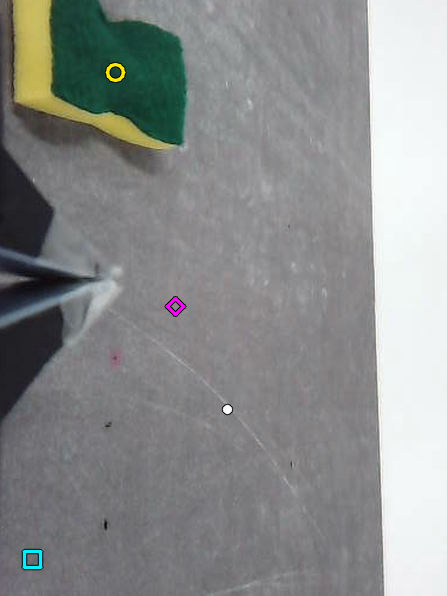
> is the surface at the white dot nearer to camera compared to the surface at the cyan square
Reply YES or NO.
NO
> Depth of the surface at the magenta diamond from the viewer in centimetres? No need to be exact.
That's 36 centimeters.
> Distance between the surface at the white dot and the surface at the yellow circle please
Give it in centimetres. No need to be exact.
Estimated: 25 centimeters.
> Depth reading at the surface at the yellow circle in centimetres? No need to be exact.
I'd estimate 27 centimeters.
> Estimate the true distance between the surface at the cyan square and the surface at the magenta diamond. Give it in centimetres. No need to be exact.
Looks like 17 centimeters.
